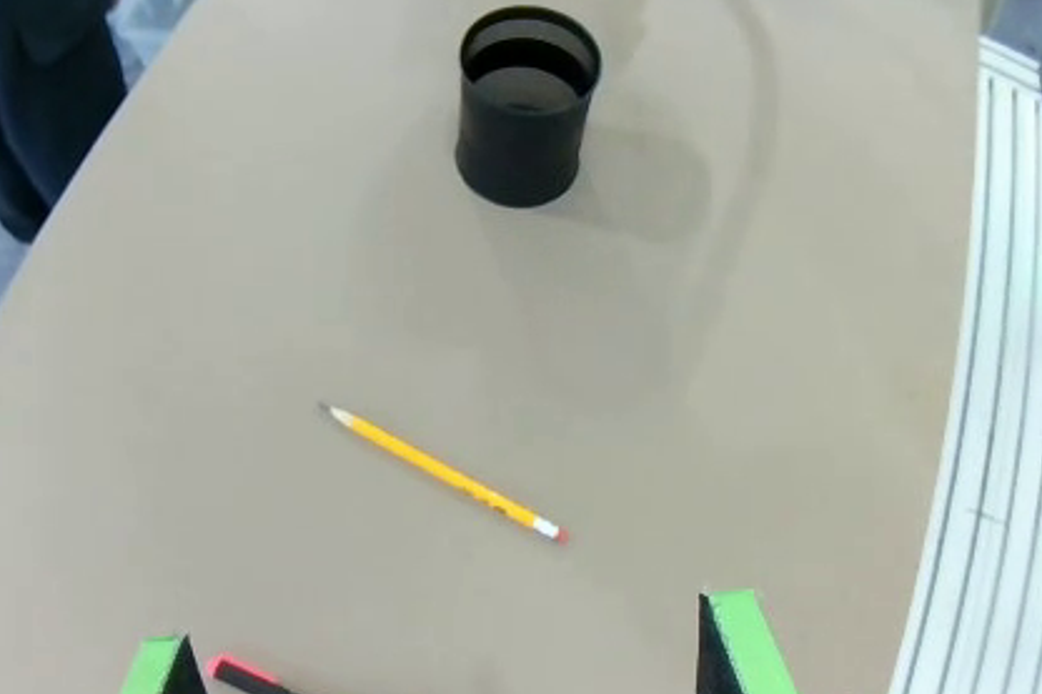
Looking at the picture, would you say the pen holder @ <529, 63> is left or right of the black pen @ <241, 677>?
right
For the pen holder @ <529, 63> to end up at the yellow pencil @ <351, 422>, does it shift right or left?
left
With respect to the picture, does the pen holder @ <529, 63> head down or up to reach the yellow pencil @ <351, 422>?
down
